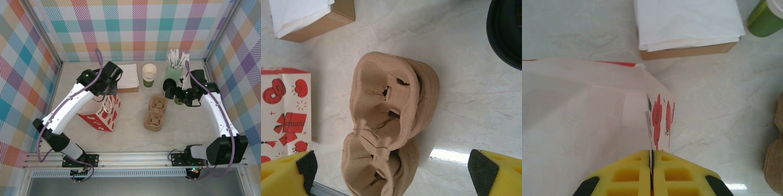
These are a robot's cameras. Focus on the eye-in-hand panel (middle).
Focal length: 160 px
lateral delta fingertips to the white paper bag near (285, 109)
Measure in inches. Use signs: + is right.
Answer:
-9.5
What's the distance from my viewpoint to the white paper bag near (285, 109)? Measure in inches.
Answer:
14.3
